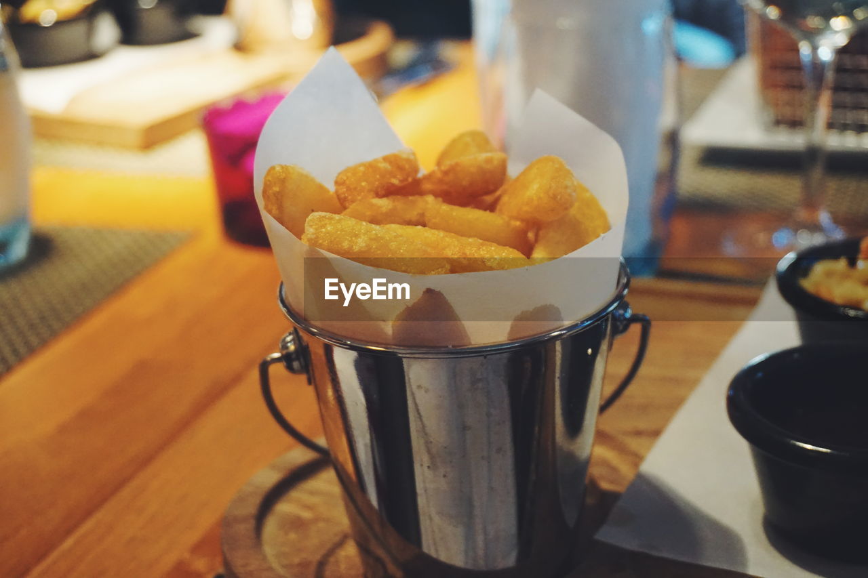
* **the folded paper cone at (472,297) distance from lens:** 319 mm
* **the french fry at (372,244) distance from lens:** 323 mm
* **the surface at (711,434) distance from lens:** 413 mm
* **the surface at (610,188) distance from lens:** 371 mm
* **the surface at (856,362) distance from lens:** 372 mm
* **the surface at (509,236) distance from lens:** 343 mm
